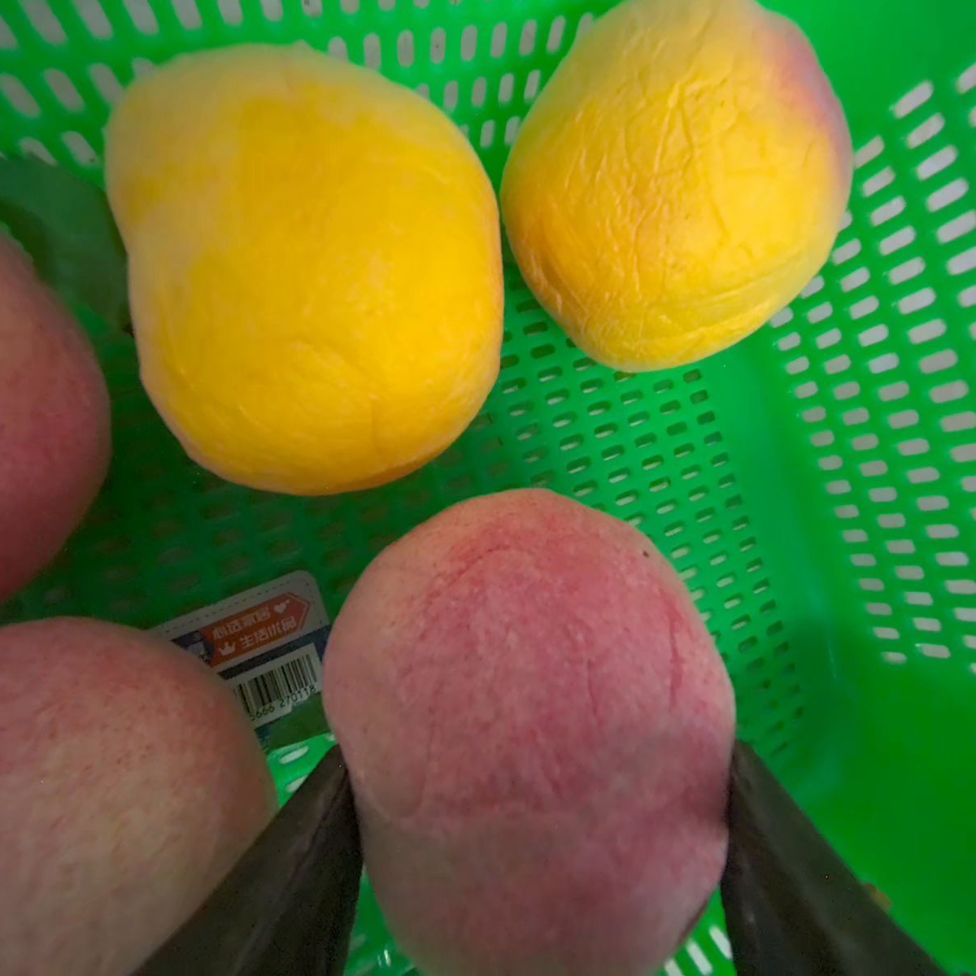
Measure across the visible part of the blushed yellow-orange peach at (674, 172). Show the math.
Real size: about 6.7 cm
Edges: (574, 47), (782, 305)
Apparent size = sqrt((782 - 574)^2 + (305 - 47)^2) = 331 px
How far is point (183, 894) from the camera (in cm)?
7.2
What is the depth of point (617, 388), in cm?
16.5
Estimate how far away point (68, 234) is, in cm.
8.9
